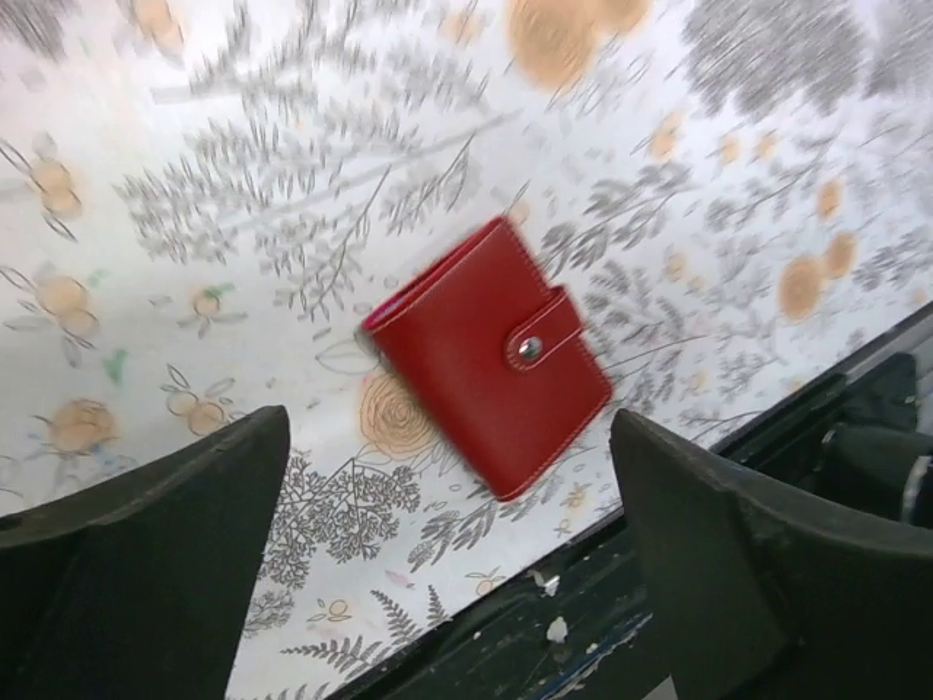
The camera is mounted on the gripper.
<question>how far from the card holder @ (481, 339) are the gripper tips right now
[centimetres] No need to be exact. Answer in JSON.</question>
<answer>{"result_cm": 9}</answer>
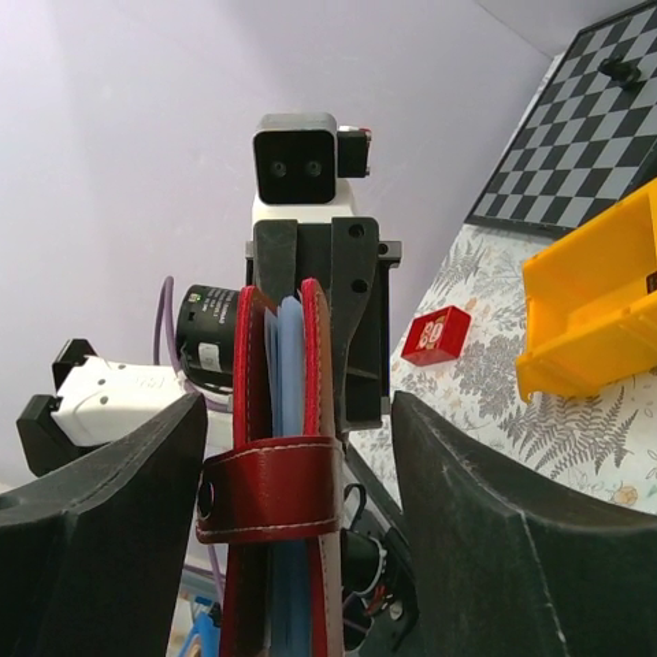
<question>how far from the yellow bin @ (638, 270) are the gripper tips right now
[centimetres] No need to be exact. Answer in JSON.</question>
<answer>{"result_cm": 45}</answer>
